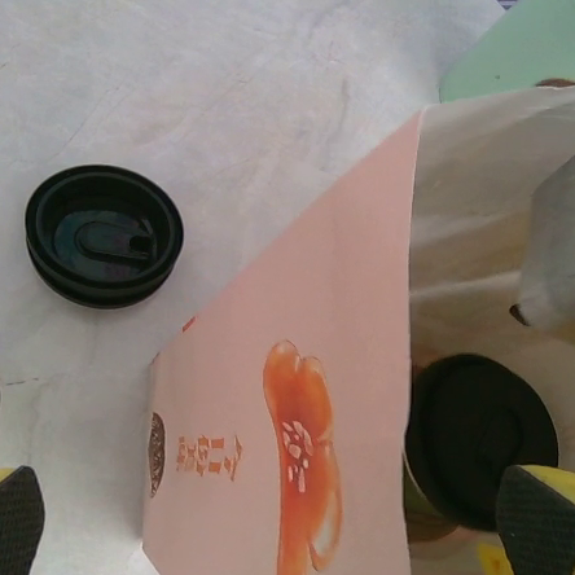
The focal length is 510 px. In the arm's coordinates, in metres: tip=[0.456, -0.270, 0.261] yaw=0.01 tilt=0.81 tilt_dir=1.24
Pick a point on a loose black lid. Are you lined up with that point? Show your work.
Loose black lid: pixel (105, 237)
Spot straight below the gripper: (135, 470)
Gap right in the image ≈ -0.030 m
Gap up in the image ≈ 0.137 m
Image right, in the arm's axes = (cos(yaw), sin(yaw)) = (cos(0.01), sin(0.01)) = (1.000, 0.010)
Image up, in the arm's axes = (-sin(yaw), cos(yaw)) = (-0.010, 1.000)
Move = gap right × image right + gap up × image up = -0.030 × (1.000, 0.010) + 0.137 × (-0.010, 1.000) = (-0.031, 0.137) m
Goal = tip + move = (0.456, -0.270) + (-0.031, 0.137) = (0.425, -0.133) m
Distance to move = √((-0.031)² + 0.137²) = 0.140 m
Lined up (within 0.02 m)? 0.140 ≥ 0.02, so no
